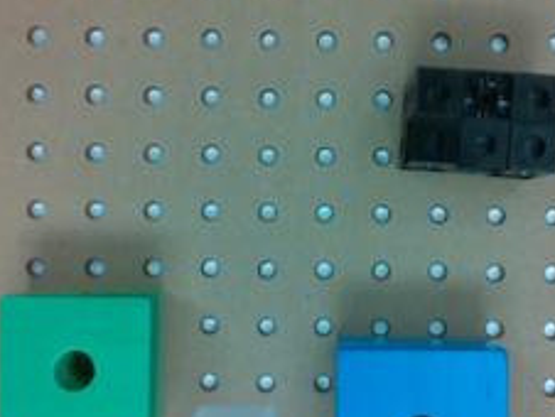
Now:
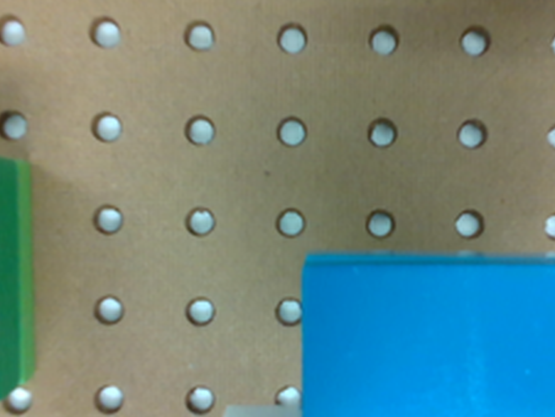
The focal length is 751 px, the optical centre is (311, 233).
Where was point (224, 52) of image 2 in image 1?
[283, 222]
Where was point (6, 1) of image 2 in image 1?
[151, 193]
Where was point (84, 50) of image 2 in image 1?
[197, 222]
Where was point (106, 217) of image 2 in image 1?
[208, 323]
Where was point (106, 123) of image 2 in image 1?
[209, 265]
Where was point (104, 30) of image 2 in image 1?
[209, 209]
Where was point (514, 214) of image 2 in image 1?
[465, 322]
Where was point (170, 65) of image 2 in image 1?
[249, 230]
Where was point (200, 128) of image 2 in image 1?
[267, 267]
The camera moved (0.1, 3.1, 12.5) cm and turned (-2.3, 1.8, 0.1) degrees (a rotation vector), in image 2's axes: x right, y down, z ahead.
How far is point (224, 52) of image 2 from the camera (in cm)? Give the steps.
Same point in image 1: (283, 222)
Lens distortion: small
Corrected for the turn = (283, 222) rotated by (2.3, -1.8, -0.1) degrees = (259, 192)
Parallax in y = 192 - 52 = 140 px
Pixels from centre = 192 - 233 = -41 px
Depth = (focal length · move down - pixels from centre · move ahead) / parallax = (751 · 3.1 - (-41) · 12.5) / 140 = (2328.1 - (-512.5)) / 140 = 2840.6 / 140 = 20.3 cm
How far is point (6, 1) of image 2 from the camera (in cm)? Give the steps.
Same point in image 1: (151, 193)
Lens distortion: small
Corrected for the turn = (151, 193) rotated by (2.3, -1.8, -0.1) degrees = (126, 163)
Parallax in y = 163 - 1 = 162 px
Pixels from centre = 163 - 233 = -70 px
Depth = (focal length · move down - pixels from centre · move ahead) / parallax = (751 · 3.1 - (-70) · 12.5) / 162 = (2328.1 - (-875)) / 162 = 3203.1 / 162 = 19.8 cm
